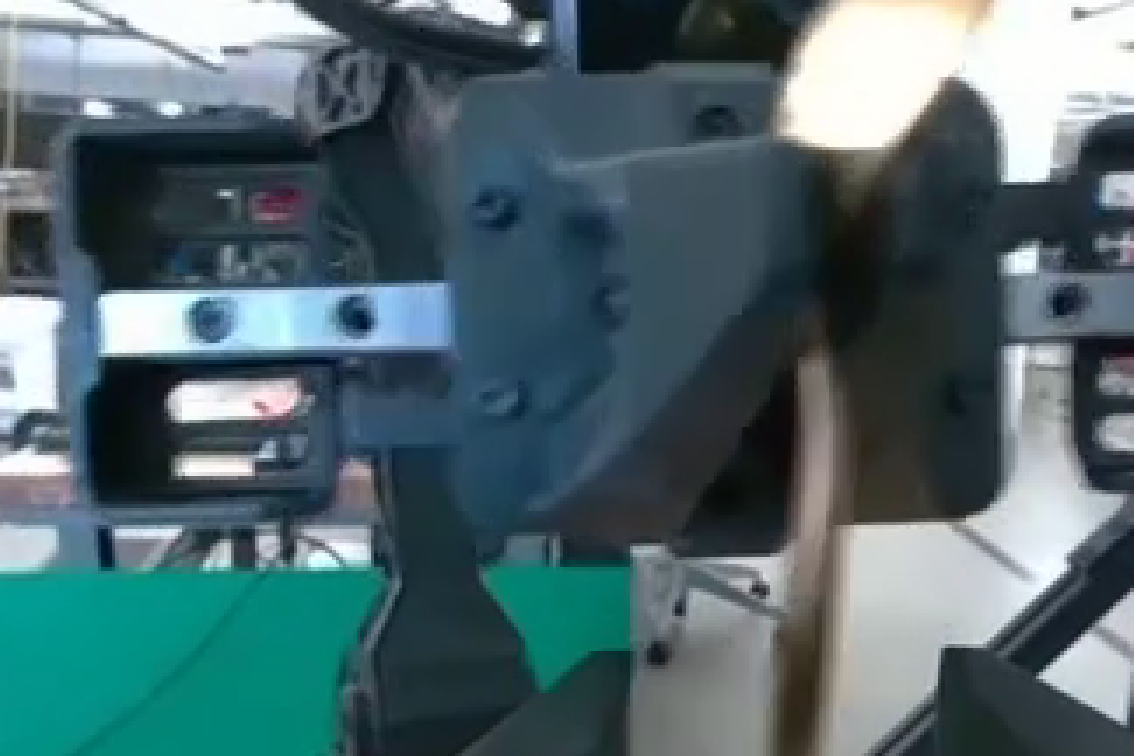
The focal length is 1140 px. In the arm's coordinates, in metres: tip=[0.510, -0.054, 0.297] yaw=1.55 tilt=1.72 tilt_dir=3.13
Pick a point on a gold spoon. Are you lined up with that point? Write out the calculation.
Gold spoon: at (890, 29)
Spot straight below the gripper: (798, 705)
Error right in the picture ≈ 0.002 m
Error up in the picture ≈ -0.009 m (as if seen from straight overhead; perspective puts the point's pixel above the landing spot)
Picture right, in the arm's axes = (cos(yaw), sin(yaw)) = (cos(1.55), sin(1.55)) = (0.021, 1.000)
Picture up, in the arm's axes = (-sin(yaw), cos(yaw)) = (-1.000, 0.021)
Move = error right × picture right + error up × picture up = 0.002 × (0.021, 1.000) + (-0.009) × (-1.000, 0.021) = (0.009, 0.002) m
New position = tip + move = (0.510, -0.054) + (0.009, 0.002) = (0.519, -0.052) m
Length of the move = √(0.009² + 0.002²) = 0.009 m
Lined up (within 0.02 m)? 0.009 < 0.02, so yes
